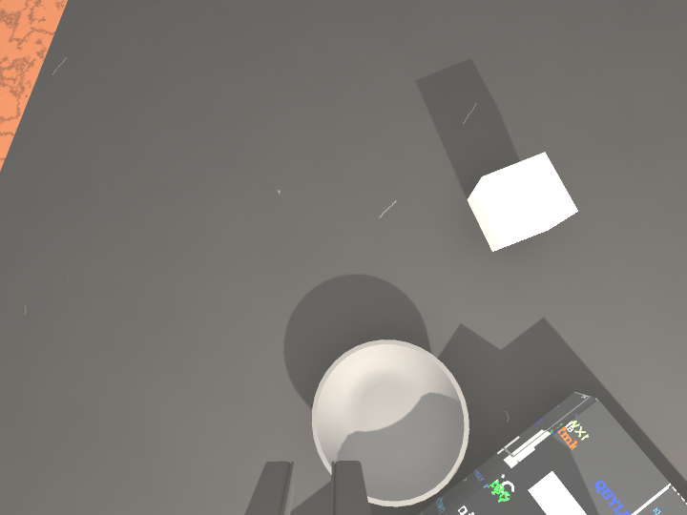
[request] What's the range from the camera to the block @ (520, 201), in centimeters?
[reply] 23.7 cm.
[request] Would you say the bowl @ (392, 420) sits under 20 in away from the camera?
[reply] yes
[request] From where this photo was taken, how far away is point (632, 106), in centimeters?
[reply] The camera is 28.8 cm from point (632, 106).
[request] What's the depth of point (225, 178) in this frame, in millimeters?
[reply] Estimated at 310 mm.
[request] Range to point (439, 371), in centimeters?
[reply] Around 24.3 cm.
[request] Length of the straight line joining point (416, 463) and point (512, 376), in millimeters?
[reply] Just about 88 mm.
